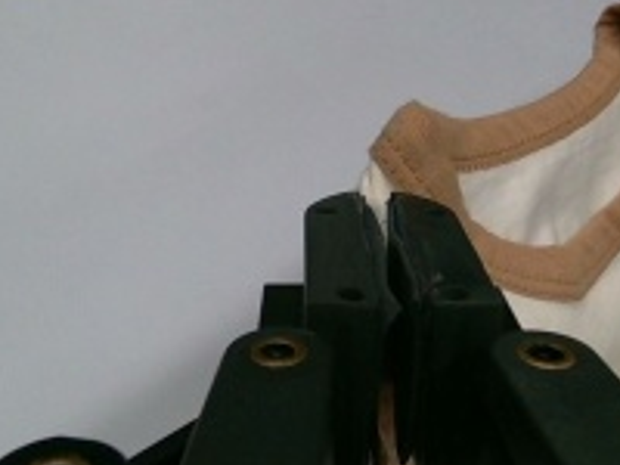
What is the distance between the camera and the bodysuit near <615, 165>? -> 17.9 centimeters.
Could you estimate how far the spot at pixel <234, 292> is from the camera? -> 26.0 centimeters.
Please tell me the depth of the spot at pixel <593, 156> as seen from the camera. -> 17.5 centimeters.
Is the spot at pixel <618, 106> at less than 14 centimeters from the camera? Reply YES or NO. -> NO.
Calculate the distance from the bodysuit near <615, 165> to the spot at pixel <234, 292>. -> 14.4 centimeters.
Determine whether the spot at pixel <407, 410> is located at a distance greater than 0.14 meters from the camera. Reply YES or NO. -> NO.
